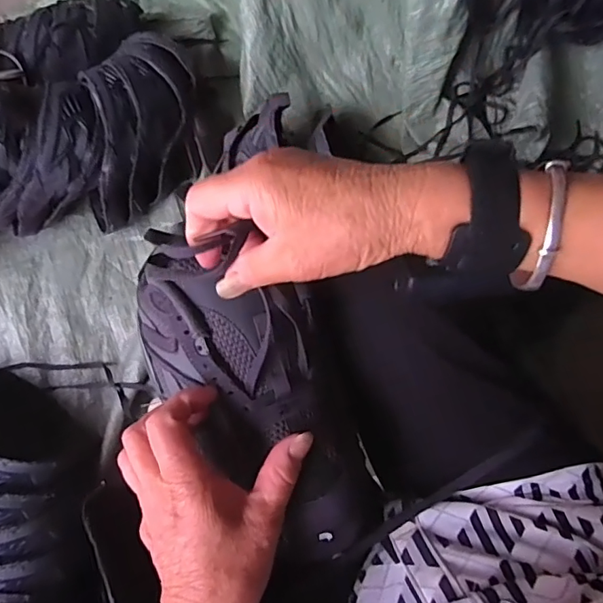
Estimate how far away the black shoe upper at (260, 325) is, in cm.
34.2
